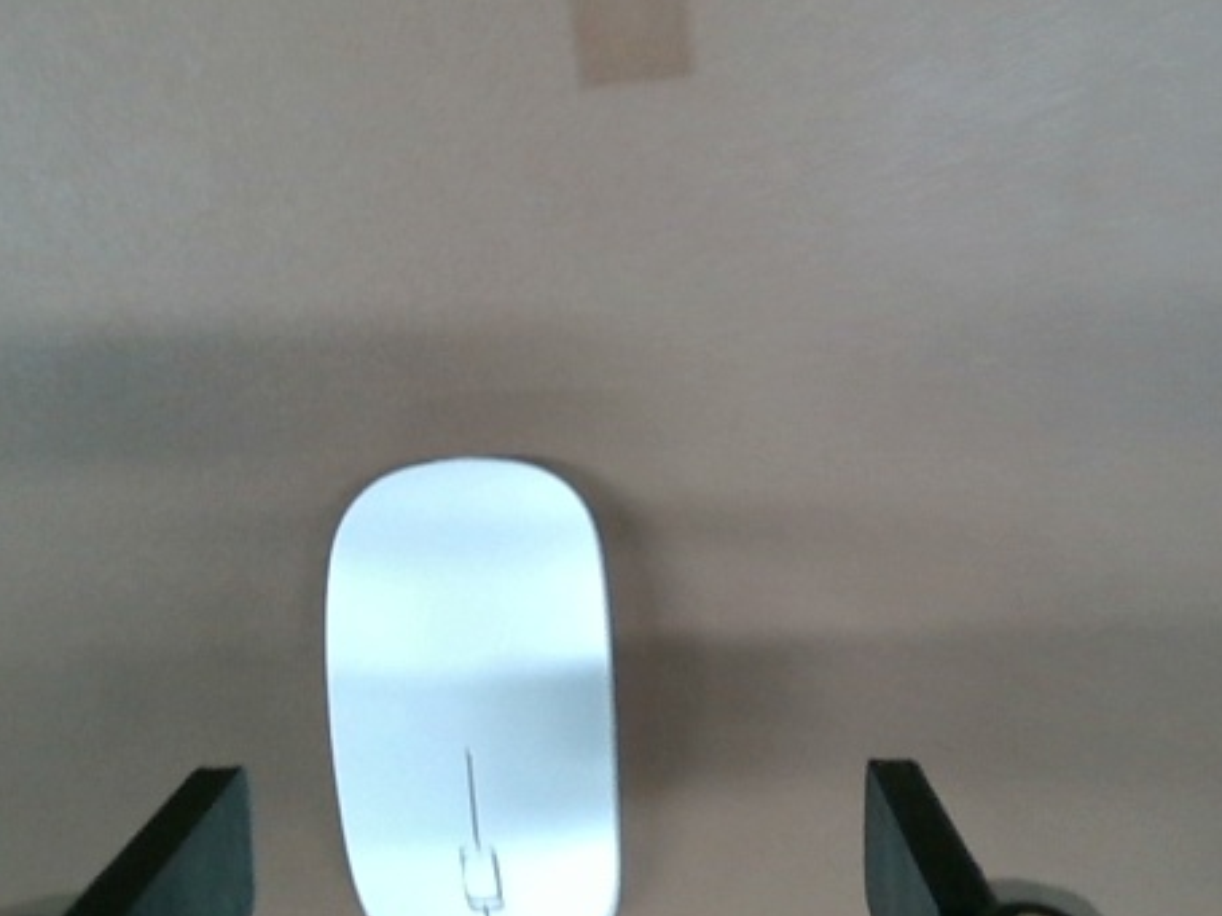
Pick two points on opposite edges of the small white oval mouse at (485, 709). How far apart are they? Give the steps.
Real size ≈ 5.8 cm
Edge pixels: (332, 718), (614, 703)
Size in pixels = √((614 - 332)² + (718 - 703)²) = 282 px
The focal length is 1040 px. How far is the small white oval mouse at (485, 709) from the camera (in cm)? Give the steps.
Distance = focal length × real size / size in pixels = 1040 × 5.8 / 282 = 21.4 cm
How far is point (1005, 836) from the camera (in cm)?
23.3
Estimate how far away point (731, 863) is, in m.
0.23
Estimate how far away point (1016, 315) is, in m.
0.22
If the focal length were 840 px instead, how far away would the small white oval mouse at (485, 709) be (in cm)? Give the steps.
Distance = focal length × real size / size in pixels = 840 × 5.8 / 282 = 17.3 cm
